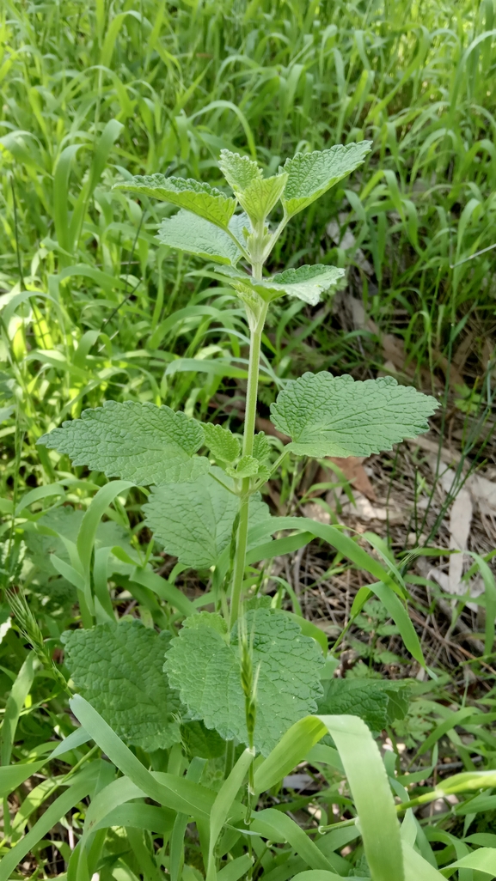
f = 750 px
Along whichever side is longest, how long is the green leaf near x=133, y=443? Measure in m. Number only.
0.062
